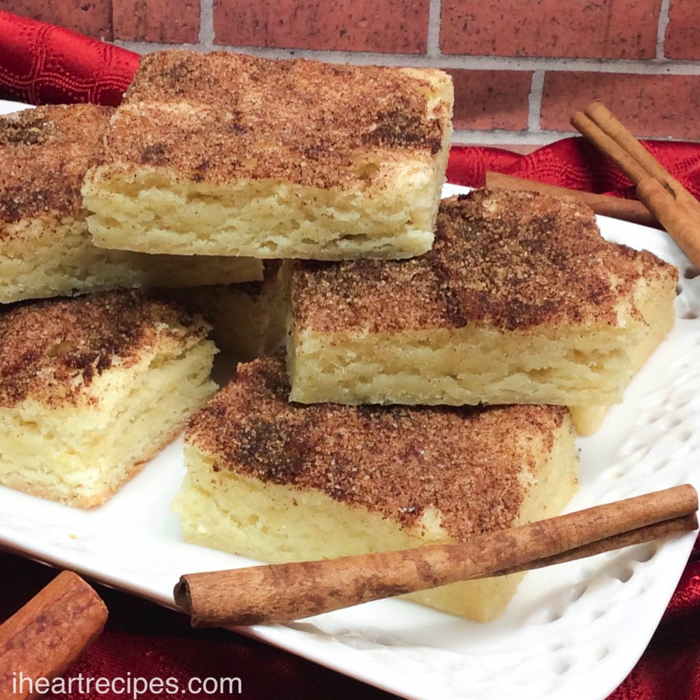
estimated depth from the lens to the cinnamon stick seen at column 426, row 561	23.0 cm
